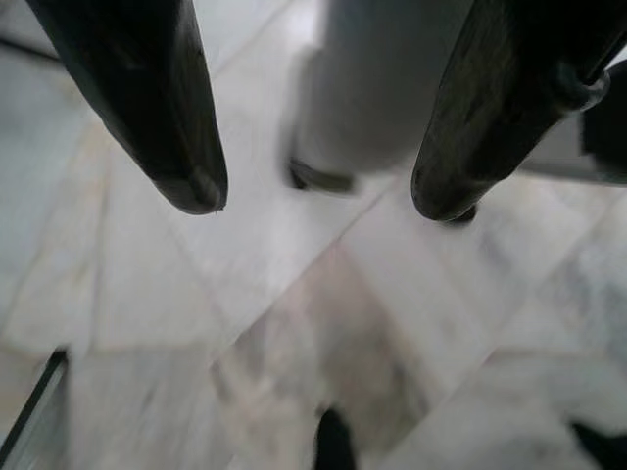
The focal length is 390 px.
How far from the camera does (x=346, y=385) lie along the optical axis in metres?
0.614

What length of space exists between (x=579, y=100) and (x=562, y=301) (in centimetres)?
68.0

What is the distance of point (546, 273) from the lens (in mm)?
623

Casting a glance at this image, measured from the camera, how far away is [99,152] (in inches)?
23.71

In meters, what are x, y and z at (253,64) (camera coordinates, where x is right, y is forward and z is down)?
(-0.093, 0.592, -0.269)

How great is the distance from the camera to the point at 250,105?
0.597 m

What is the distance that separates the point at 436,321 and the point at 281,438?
312 mm

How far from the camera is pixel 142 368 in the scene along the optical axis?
616mm

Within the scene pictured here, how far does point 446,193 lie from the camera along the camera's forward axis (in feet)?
0.291

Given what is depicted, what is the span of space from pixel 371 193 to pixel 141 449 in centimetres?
55.5

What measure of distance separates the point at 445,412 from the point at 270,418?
284 mm

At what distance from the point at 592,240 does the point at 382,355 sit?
0.386 meters

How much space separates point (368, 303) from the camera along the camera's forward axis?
618 mm

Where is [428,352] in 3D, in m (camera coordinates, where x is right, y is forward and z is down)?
(0.183, 0.622, 0.179)

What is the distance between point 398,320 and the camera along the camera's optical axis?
62.0 cm

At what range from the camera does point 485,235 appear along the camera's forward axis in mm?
616

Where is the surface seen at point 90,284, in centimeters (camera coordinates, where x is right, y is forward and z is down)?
(-35.4, 61.1, 7.0)

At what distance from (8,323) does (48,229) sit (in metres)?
0.167
